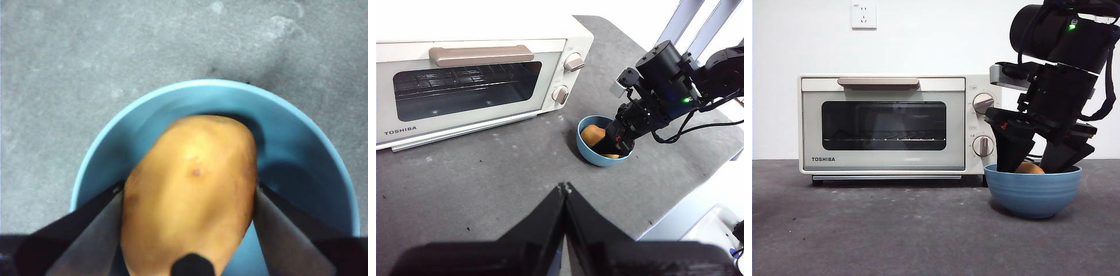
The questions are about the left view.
When you look at this photo, can you tell me which of the two, the point at [216, 246] or the blue bowl near [305, 149], is positioned farther away from the camera that took it?
[A] the point at [216, 246] [B] the blue bowl near [305, 149]
[B]
How far is the point at [169, 203] from where the picture was taken?
[A] 184 millimetres [B] 97 millimetres
[B]
How far is the tan potato near [192, 173] located from the blue bowl near [305, 149]?
[A] 20 millimetres [B] 40 millimetres [C] 29 millimetres [D] 57 millimetres
[D]
